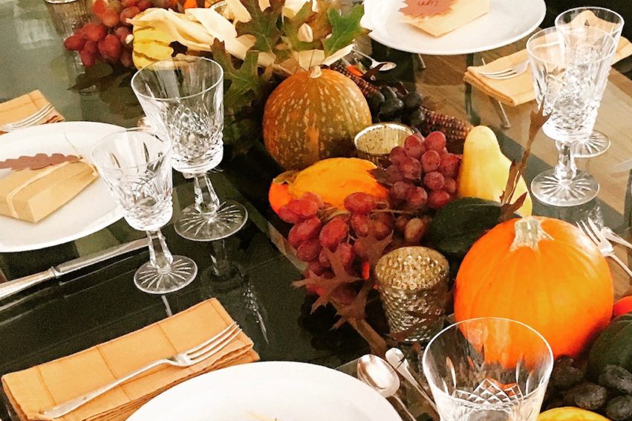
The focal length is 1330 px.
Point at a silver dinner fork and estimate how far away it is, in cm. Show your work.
Position in the image: (169, 360)
Endpoints: (43, 415), (240, 330)
Size in pixels = √((240 - 43)² + (415 - 330)²) = 215 px
Actual size ≈ 18.4 cm
Distance = focal length · actual size / size in pixels = 1330 · 18.4 / 215 = 113.8 cm
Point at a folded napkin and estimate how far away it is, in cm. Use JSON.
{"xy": [523, 81], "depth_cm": 149.6}
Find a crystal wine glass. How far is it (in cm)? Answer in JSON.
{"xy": [489, 397], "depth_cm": 100.7}
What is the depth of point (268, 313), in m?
1.213
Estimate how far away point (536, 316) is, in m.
1.059
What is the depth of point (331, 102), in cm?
132.7
